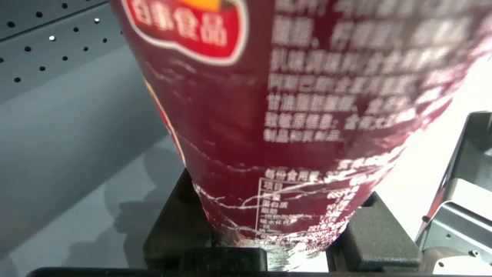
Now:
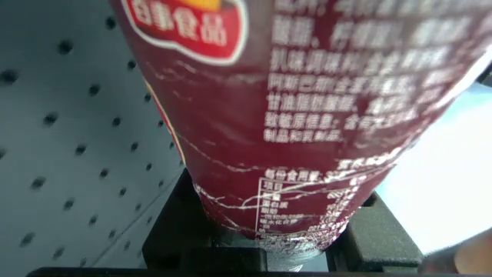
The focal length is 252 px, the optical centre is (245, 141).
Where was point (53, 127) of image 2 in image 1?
out of view
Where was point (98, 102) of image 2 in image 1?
out of view
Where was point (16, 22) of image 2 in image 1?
out of view
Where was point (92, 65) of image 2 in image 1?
out of view
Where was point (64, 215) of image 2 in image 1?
out of view
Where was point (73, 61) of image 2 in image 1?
out of view
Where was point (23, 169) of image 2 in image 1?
out of view
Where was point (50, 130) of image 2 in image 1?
out of view
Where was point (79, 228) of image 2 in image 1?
out of view
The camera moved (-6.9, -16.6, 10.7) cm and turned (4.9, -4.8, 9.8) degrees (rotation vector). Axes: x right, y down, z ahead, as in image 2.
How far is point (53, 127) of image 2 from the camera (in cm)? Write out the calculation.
Match in image 1: out of view, so can't triangulate
Depth ≈ 12.0 cm
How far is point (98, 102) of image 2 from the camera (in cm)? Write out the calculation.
Match in image 1: out of view, so can't triangulate
Depth ≈ 13.3 cm
